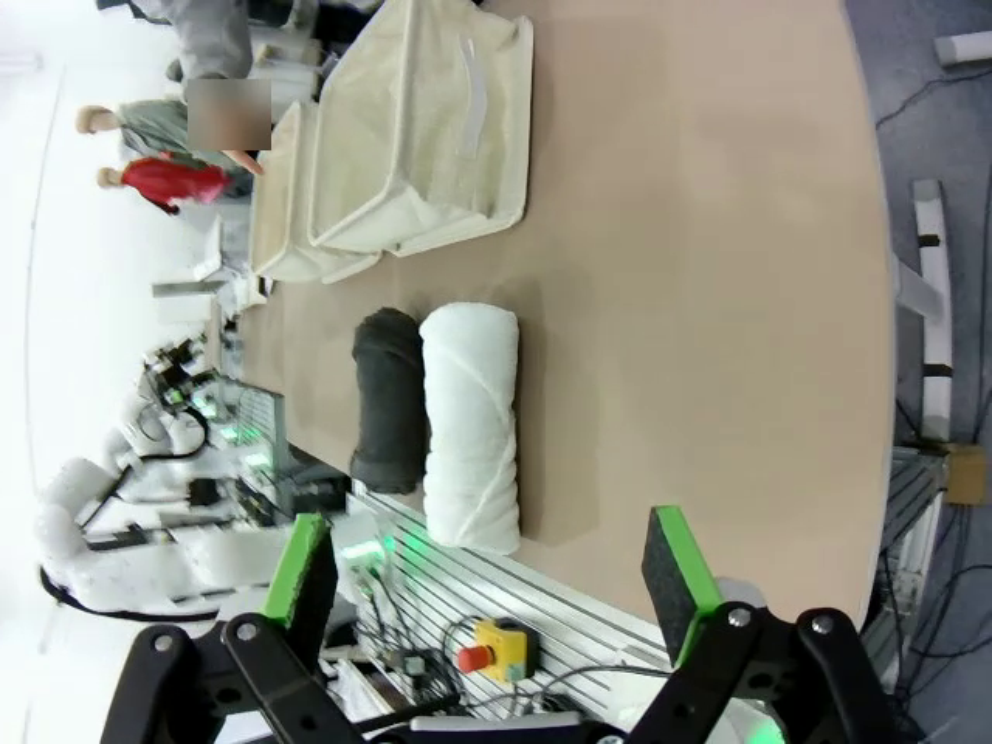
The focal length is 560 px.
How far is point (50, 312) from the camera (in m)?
3.594
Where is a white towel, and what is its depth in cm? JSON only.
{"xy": [470, 340], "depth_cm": 46.0}
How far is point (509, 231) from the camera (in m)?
0.509
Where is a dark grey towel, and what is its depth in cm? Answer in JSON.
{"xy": [388, 461], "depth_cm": 60.6}
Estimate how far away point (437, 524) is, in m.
0.469
